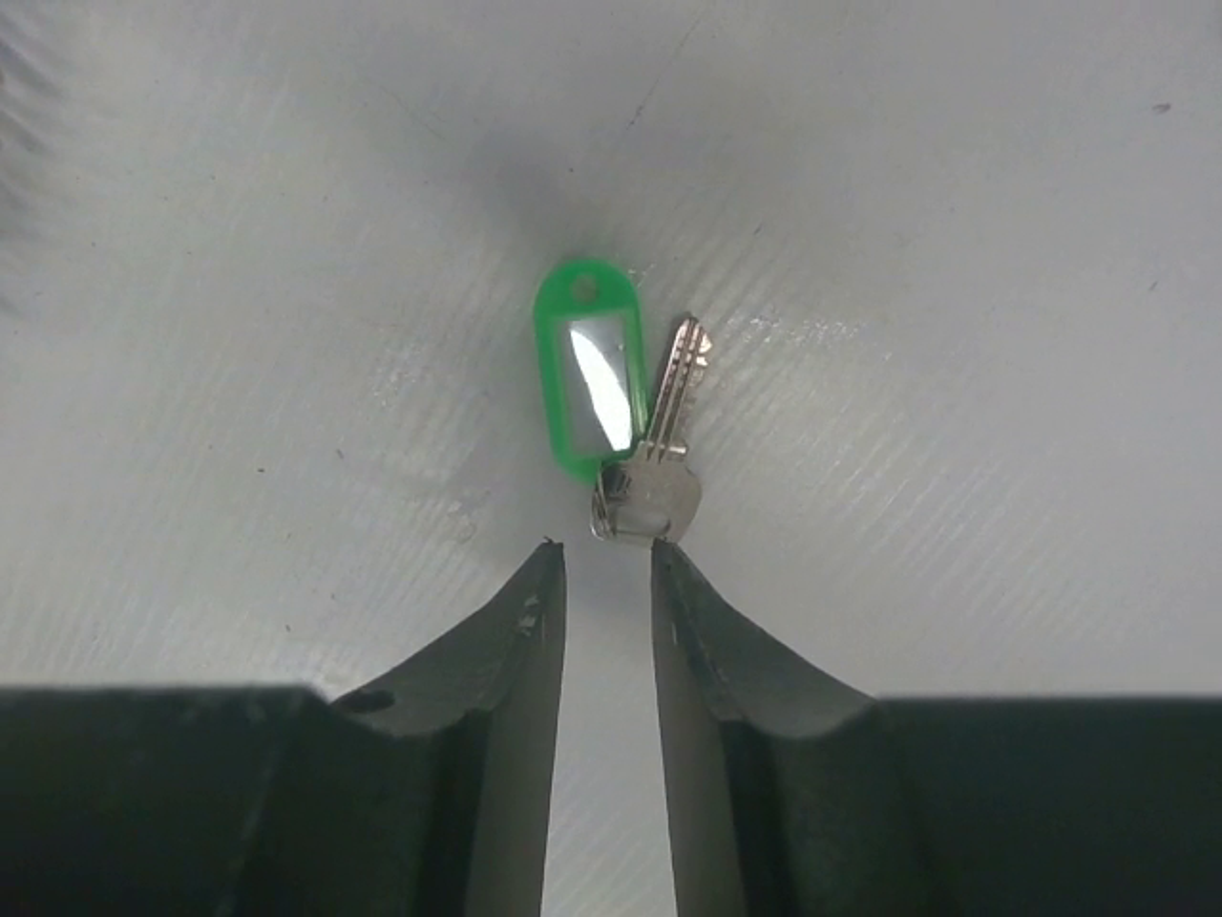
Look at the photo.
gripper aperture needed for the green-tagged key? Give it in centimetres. About 2.2 cm.
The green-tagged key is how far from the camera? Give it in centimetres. Roughly 15.6 cm from the viewpoint.
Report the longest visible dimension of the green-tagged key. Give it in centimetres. Best guess, 4.4 cm.
